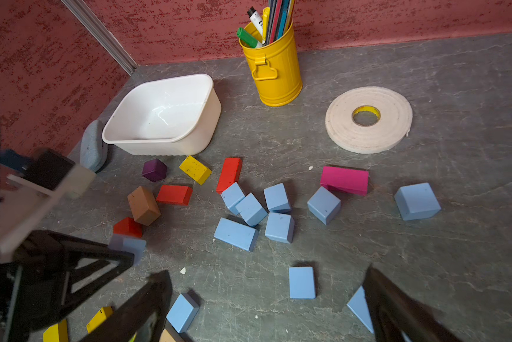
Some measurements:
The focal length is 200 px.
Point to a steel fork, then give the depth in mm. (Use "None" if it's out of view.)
None
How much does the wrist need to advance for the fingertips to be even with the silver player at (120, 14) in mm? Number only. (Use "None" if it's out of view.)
None
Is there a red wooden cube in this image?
yes
